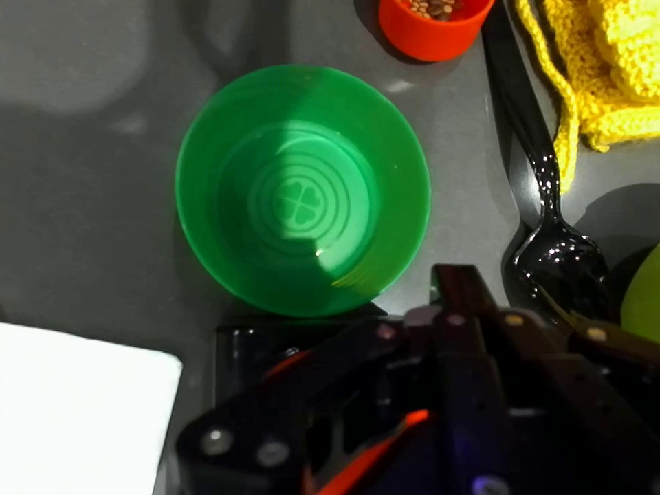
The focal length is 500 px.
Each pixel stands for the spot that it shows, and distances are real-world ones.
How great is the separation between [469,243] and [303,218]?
103 mm

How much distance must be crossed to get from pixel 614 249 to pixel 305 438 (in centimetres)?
30.1

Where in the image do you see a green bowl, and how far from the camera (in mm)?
(302, 192), 281 mm

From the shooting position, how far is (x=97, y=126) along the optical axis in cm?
27.0

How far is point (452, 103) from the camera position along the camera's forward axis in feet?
1.01

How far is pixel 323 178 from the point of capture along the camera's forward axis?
28.4 cm

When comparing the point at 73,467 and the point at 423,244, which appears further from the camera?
the point at 423,244

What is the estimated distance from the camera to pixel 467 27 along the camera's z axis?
270 millimetres

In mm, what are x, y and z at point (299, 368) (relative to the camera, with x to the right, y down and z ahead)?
(-6, 25, 107)

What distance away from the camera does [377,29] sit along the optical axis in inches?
11.95

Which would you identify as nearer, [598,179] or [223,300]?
[223,300]

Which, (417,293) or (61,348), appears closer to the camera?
(61,348)

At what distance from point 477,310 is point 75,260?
0.21 metres

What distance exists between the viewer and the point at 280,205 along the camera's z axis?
0.28 meters

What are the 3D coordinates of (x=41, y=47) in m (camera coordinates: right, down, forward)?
(-0.146, -0.102, 0.269)

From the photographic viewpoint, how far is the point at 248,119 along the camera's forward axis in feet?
0.86

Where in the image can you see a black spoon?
(533, 137)

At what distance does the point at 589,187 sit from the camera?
0.32m

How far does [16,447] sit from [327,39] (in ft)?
0.87
